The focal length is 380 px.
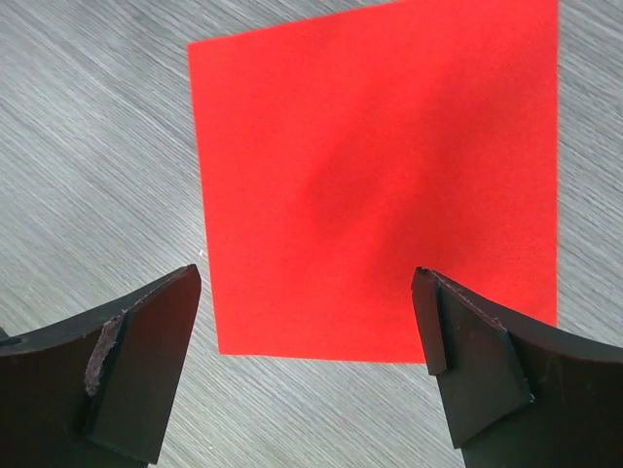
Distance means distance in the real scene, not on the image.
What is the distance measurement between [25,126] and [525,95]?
0.331 meters

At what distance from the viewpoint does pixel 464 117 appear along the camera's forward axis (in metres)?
0.198

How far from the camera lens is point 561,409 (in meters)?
0.064

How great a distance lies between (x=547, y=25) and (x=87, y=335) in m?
0.226

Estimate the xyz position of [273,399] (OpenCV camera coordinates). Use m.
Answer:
(-0.027, 0.111, 0.254)

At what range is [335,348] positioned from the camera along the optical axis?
0.236 metres

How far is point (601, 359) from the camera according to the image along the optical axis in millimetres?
62

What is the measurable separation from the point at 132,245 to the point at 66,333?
202 millimetres

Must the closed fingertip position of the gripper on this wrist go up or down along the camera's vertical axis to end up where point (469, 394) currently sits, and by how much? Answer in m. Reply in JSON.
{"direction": "down", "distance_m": 0.025}

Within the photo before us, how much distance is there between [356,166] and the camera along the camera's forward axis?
0.712 ft

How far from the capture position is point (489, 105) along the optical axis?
0.637 feet

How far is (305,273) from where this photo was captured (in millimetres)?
234

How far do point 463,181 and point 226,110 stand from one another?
5.72 inches

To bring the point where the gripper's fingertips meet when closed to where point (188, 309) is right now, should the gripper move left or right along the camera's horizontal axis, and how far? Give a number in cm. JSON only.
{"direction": "left", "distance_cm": 4.3}

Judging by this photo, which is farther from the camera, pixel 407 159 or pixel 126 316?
pixel 407 159

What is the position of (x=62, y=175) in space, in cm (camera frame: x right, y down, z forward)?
(-18.3, -4.3, 27.6)

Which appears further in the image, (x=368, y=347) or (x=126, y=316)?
(x=368, y=347)

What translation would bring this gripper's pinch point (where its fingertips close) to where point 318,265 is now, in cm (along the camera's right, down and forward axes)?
(0.6, 0.1, 8.2)

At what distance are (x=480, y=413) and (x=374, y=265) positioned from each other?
131 millimetres

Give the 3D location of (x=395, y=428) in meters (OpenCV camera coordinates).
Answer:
(0.051, 0.120, 0.233)

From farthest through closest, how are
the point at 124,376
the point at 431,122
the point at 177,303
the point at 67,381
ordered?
1. the point at 431,122
2. the point at 177,303
3. the point at 124,376
4. the point at 67,381

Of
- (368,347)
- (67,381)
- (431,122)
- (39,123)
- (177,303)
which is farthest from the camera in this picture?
(39,123)

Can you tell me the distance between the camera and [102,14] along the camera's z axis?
9.76 inches

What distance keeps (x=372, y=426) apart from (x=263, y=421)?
0.075 m

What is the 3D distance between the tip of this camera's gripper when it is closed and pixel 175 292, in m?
0.049

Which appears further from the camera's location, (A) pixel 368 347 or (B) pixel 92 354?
(A) pixel 368 347

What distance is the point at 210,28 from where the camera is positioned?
9.03 inches
